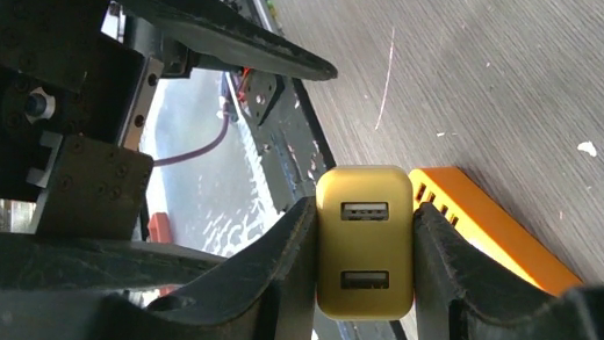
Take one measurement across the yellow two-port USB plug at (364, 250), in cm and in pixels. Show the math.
Real span ≈ 3.9 cm
Endpoints: (364, 166), (364, 320)
Span in the image = 320 − 166 = 154 px
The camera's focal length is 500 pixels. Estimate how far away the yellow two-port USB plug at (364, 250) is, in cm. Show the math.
Distance = focal length × real span ÷ span in the image = 500 × 3.9 ÷ 154 = 12.7 cm
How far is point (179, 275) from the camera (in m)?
0.181
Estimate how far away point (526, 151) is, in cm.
27.9
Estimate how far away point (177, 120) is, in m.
0.849
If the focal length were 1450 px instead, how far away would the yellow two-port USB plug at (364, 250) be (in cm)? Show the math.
Distance = focal length × real span ÷ span in the image = 1450 × 3.9 ÷ 154 = 36.7 cm
